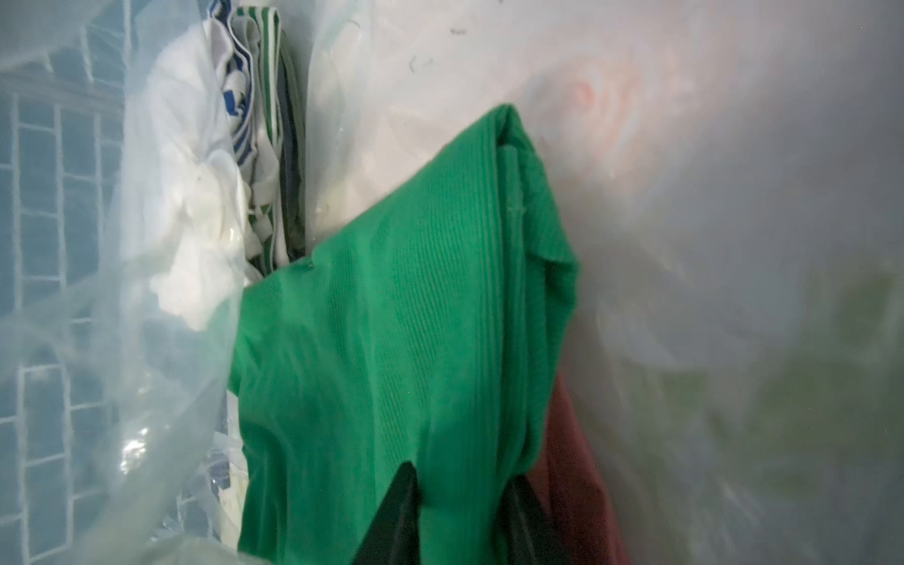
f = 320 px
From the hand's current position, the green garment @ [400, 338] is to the left.
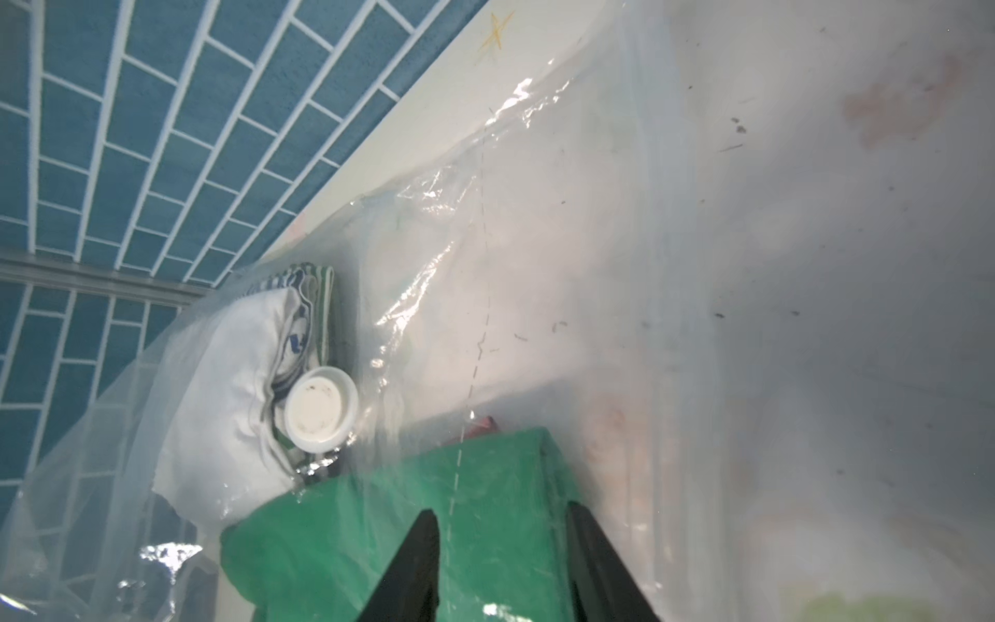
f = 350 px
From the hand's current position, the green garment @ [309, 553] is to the left.
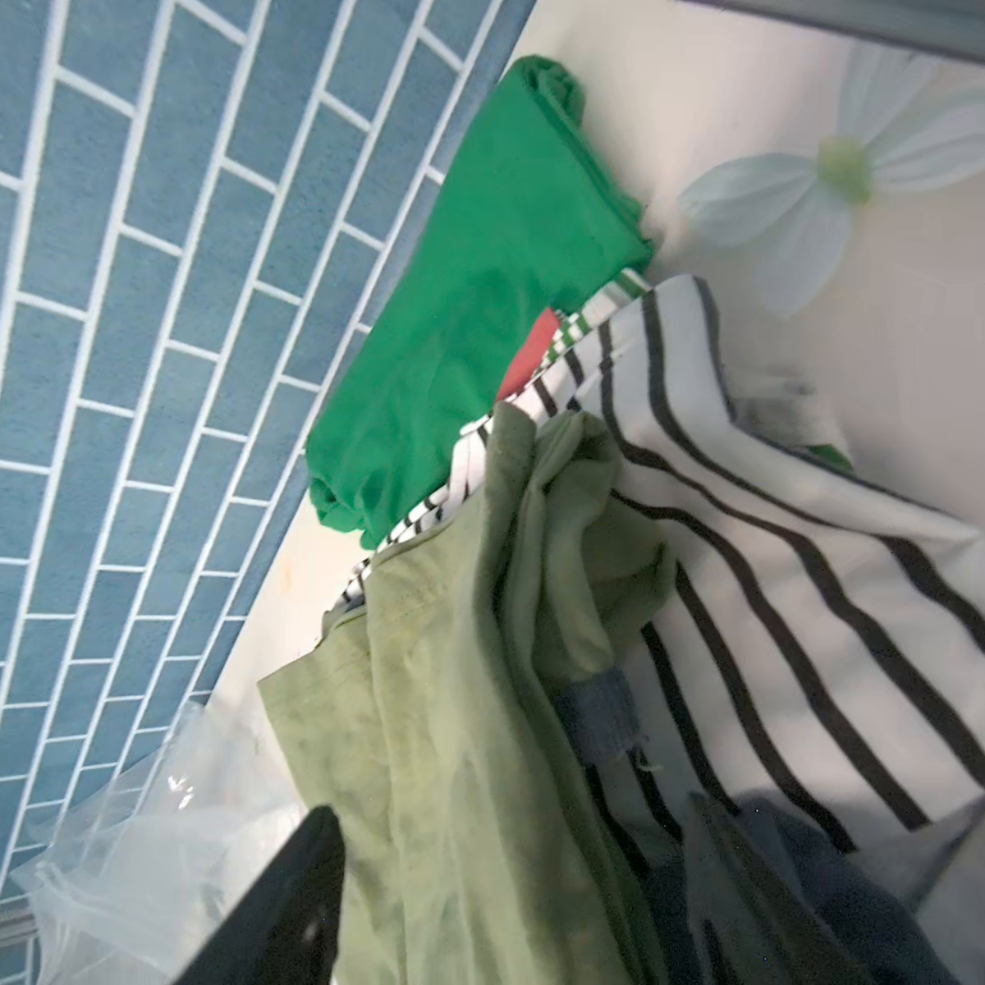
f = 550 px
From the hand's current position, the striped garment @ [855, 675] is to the right.
